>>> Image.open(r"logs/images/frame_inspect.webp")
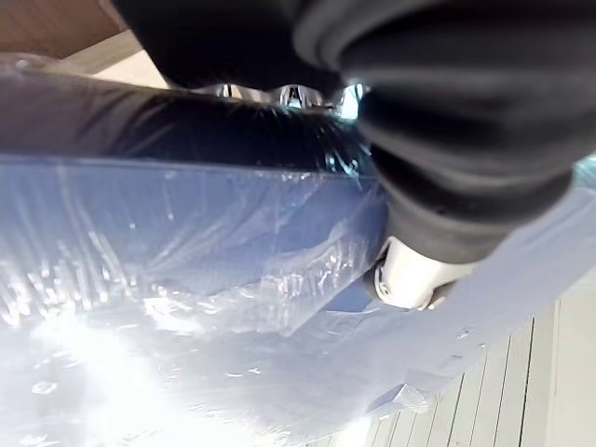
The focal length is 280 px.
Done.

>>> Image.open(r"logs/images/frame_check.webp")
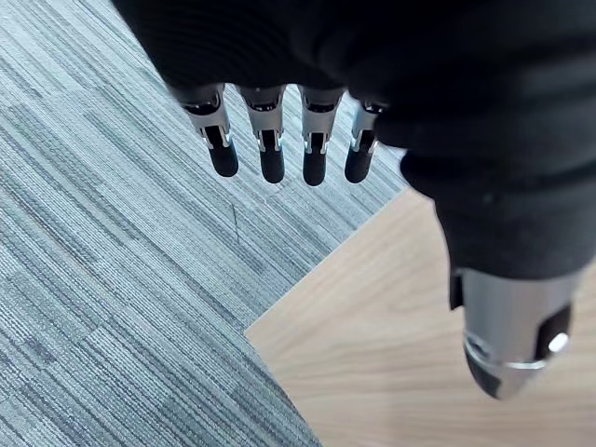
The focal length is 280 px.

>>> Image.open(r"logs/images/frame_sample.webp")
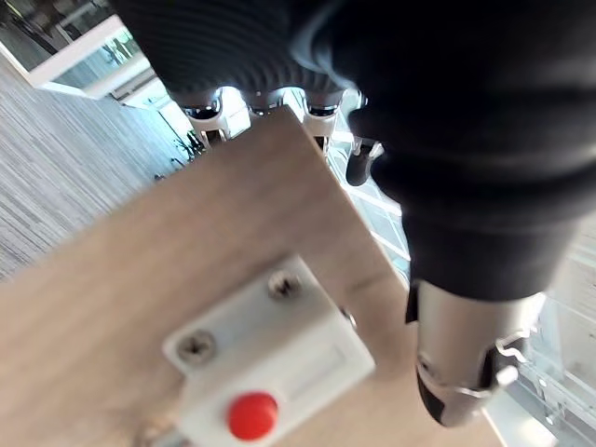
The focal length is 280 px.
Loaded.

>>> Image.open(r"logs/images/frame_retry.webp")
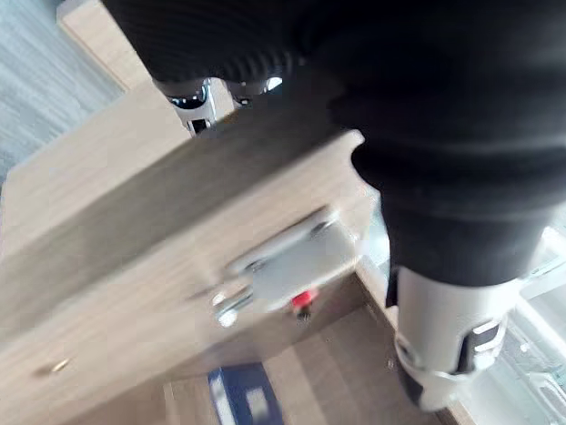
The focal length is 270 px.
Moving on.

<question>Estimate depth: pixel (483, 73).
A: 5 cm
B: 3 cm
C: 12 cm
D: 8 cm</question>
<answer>B</answer>
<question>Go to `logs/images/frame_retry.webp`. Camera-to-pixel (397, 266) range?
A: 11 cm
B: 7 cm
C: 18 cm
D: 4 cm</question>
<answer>B</answer>
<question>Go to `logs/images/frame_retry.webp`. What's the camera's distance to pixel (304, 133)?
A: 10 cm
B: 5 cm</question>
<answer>A</answer>
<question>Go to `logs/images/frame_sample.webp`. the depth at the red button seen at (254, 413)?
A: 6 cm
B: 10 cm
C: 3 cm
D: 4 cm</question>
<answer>A</answer>
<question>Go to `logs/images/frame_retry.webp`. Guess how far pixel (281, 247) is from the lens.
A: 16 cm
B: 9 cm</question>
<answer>A</answer>
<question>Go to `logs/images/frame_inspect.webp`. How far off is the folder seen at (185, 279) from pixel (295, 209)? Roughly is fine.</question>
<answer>4 cm.</answer>
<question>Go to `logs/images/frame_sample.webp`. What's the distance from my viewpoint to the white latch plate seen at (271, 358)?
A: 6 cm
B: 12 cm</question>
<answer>A</answer>
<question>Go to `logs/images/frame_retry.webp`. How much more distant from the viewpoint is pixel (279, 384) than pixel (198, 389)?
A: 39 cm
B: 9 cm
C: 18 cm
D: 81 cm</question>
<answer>C</answer>
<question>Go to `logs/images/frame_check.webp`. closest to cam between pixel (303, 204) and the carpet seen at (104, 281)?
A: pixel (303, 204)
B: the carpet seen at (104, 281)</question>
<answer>B</answer>
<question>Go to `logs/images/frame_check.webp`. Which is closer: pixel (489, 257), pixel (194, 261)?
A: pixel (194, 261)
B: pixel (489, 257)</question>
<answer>B</answer>
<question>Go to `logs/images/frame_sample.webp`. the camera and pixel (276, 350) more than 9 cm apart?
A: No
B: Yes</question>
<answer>A</answer>
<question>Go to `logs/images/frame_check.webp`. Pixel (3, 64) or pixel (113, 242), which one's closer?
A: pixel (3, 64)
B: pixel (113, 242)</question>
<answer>B</answer>
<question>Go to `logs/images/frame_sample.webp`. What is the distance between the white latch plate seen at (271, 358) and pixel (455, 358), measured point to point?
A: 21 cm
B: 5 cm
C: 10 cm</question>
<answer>B</answer>
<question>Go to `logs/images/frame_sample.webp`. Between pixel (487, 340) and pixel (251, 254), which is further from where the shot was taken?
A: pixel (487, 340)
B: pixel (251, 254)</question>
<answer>B</answer>
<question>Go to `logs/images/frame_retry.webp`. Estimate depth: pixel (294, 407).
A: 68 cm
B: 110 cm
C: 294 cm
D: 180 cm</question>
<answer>A</answer>
